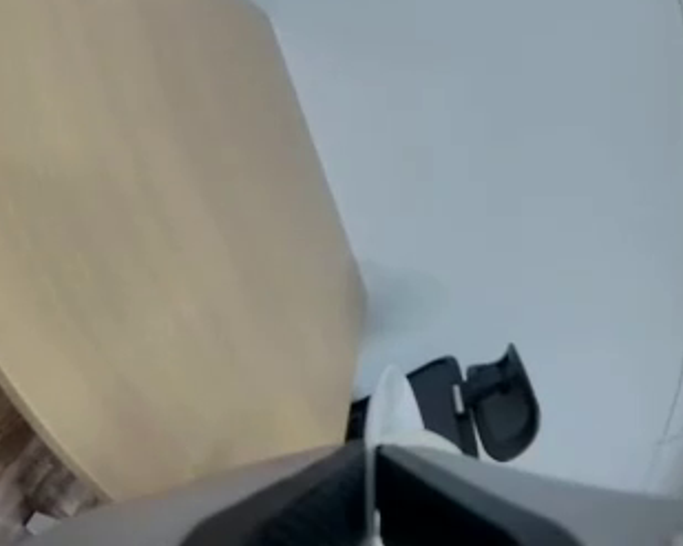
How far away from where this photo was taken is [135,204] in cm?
30.7

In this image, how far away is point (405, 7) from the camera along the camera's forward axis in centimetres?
82.3

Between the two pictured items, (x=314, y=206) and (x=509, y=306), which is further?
(x=509, y=306)

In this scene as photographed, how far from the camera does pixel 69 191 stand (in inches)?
9.19

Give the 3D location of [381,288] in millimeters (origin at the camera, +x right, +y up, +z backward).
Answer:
(142, -55, -1182)

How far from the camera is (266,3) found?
85.0cm

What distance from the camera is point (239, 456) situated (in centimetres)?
35.4

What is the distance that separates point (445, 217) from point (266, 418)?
0.86 meters

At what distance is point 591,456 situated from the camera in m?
1.48

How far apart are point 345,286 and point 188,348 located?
0.67 metres

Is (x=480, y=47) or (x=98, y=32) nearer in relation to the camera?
(x=98, y=32)

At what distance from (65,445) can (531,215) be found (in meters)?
1.23

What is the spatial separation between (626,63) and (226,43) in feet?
3.93

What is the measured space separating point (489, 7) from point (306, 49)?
22.19 inches

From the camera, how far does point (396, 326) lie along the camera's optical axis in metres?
1.24

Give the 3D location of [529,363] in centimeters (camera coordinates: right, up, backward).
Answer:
(78.6, -37.8, -125.3)

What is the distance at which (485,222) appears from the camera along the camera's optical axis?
3.450ft

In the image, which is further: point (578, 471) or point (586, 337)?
point (578, 471)

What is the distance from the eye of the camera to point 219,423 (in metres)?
0.34

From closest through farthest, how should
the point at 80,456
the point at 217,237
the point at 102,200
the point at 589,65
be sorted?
the point at 80,456
the point at 102,200
the point at 217,237
the point at 589,65

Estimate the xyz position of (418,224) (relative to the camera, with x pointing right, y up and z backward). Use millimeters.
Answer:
(255, 162, -1078)

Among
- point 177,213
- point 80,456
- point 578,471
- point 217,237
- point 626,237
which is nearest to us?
point 80,456

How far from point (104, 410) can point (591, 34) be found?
4.629ft
